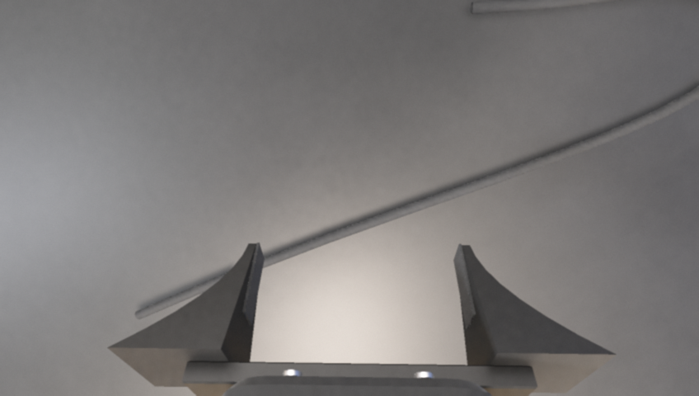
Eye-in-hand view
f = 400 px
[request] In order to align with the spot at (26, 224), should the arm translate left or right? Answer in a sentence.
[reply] Relative to the end effector, the spot at (26, 224) falls on the left.
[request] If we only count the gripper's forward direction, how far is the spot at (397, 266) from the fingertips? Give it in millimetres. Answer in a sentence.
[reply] Looking down the gripper's axis, the fingertips are behind the spot at (397, 266) by 63 millimetres.
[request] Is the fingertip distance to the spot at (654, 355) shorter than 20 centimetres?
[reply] no
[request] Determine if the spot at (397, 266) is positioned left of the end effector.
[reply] no
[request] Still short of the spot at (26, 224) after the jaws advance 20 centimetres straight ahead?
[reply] no
